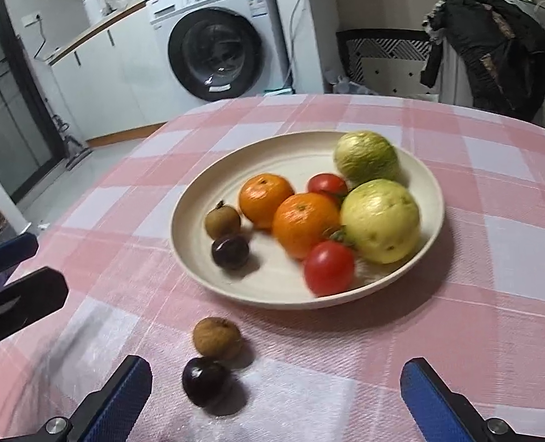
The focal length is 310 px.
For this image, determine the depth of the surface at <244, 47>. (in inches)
46.4
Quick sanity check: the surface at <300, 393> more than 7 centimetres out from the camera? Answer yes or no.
Yes
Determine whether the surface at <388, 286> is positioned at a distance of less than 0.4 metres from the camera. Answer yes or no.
Yes
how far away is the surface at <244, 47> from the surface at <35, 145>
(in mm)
1867
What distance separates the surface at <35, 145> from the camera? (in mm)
1865
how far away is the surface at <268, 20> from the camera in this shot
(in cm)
108.9
